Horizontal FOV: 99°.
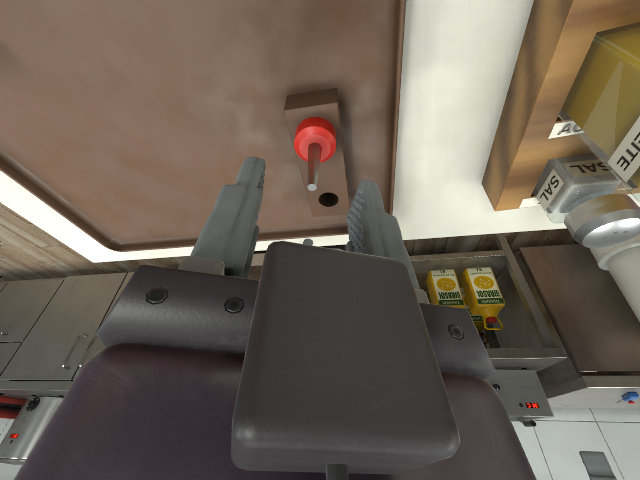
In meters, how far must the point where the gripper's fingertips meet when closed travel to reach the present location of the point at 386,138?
0.087

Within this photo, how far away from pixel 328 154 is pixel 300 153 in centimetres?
1.8

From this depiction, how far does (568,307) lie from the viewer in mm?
1303

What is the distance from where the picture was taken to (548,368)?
4.428ft

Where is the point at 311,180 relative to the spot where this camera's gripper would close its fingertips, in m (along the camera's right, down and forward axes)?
(0.001, -0.005, -0.004)

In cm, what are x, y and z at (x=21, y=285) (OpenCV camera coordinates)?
(-216.8, 33.1, 198.6)

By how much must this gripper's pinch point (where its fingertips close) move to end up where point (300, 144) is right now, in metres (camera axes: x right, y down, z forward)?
(-0.006, -0.032, 0.016)

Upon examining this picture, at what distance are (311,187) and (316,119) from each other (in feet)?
0.160

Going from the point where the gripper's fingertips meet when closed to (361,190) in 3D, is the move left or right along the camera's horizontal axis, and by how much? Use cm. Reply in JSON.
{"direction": "right", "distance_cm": 2.8}

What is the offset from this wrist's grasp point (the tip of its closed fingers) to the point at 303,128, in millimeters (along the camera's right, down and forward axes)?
(-4, -40, 11)

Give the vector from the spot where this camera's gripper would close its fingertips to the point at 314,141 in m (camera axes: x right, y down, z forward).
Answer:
(0.003, -0.033, 0.014)

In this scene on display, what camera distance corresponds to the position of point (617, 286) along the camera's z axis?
52.08 inches

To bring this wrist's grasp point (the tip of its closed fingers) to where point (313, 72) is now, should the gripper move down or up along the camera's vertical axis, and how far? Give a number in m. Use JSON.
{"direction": "up", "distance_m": 0.076}

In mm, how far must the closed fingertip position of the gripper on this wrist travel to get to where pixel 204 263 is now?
85

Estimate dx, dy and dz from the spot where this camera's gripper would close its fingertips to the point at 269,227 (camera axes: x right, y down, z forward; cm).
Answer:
(-4.8, 1.5, 13.7)

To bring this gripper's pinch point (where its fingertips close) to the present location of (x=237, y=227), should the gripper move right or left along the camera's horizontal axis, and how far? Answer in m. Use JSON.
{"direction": "left", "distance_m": 0.025}

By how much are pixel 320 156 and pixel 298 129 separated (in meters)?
0.023

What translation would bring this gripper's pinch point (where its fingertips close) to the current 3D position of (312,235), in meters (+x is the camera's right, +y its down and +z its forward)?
(-0.002, 0.023, 0.128)

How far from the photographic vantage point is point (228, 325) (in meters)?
0.063

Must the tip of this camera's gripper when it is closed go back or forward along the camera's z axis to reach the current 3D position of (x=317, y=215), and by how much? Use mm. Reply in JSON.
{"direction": "forward", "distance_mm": 90}
